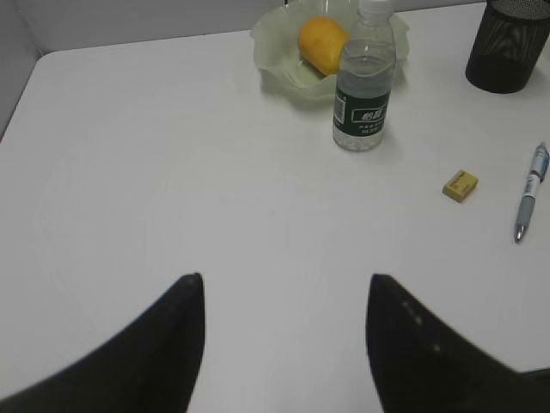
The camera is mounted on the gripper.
Question: Please estimate how far the blue pen lies ahead of the gripper tips along its pointing axis. Answer in metres. No need to be exact. Leave out the unit.
Answer: 0.34

Question: What is the vertical displacement of the bottle from the gripper axis in the gripper's frame, in metres? No need to be exact.
Answer: 0.05 up

Question: Report the depth value at the bottle. Answer in metres. No need to be exact. Leave out the unit.
Answer: 0.41

Question: Lateral offset direction of the blue pen relative to the TCP: left or right?
Answer: right

Question: By how much, and which way, is the bottle off to the side of the gripper, in metres? No need to be exact.
Answer: 0.08 right

